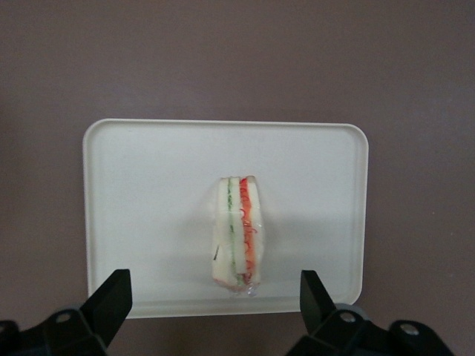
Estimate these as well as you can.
> Left or right: which way must the jaws travel to line up with the sandwich?
Right
> Please report the distance between the lens and the tray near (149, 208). Roughly is fine.
39 cm
> Could you tell me how far to the left or right the tray is from the fingers? Roughly is fine.
Left 11 cm
> Work out how far the sandwich is from the camera's viewpoint. Roughly is fine.
33 cm
